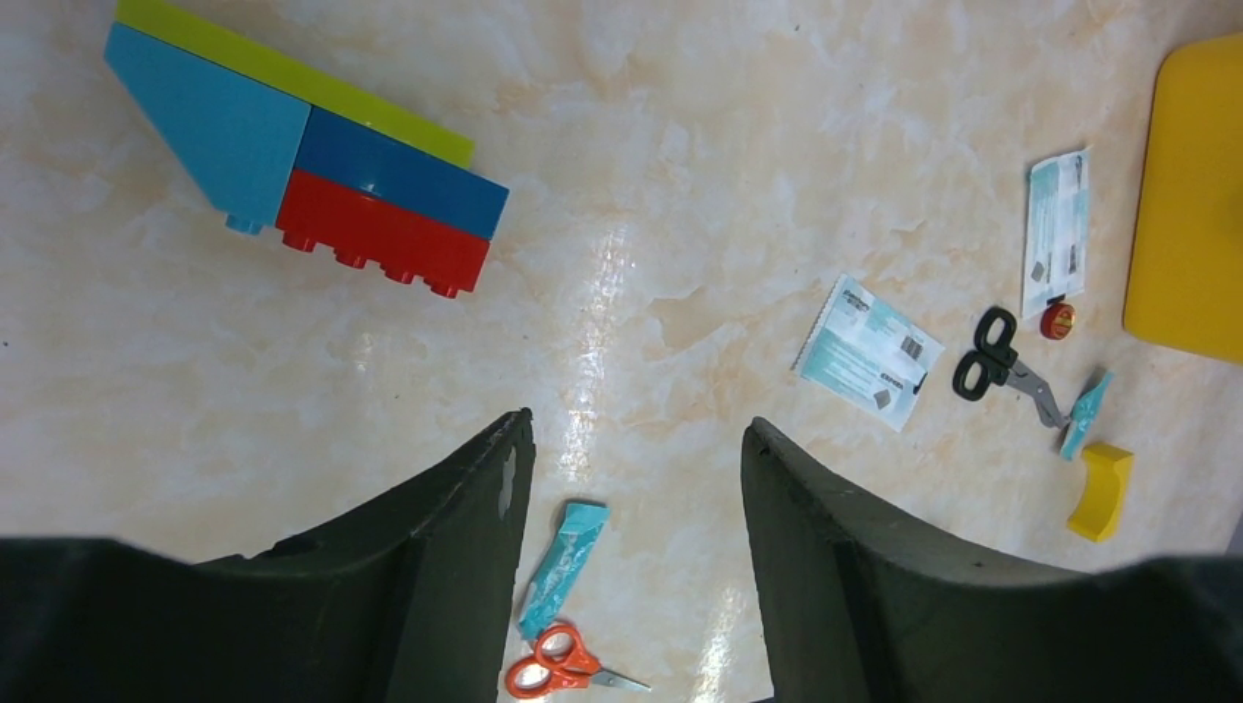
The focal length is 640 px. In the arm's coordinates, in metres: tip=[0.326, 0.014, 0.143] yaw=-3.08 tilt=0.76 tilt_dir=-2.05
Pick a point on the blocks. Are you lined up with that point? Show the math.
Blocks: at (367, 198)
Going straight down, the gripper lands at: (495, 332)
Gap right in the image ≈ -0.048 m
Gap up in the image ≈ 0.054 m
Image right, in the arm's axes = (cos(yaw), sin(yaw)) = (cos(-3.08), sin(-3.08)) = (-0.998, -0.062)
Image up, in the arm's axes = (-sin(yaw), cos(yaw)) = (0.062, -0.998)
Move = gap right · image right + gap up · image up = -0.048 · (-0.998, -0.062) + 0.054 · (0.062, -0.998) = (0.051, -0.051) m
Goal = tip + move = (0.326, 0.014) + (0.051, -0.051) = (0.377, -0.037) m
Distance to move = √(0.051² + (-0.051)²) = 0.072 m
Lined up (within 0.02 m)? 0.072 ≥ 0.02, so no
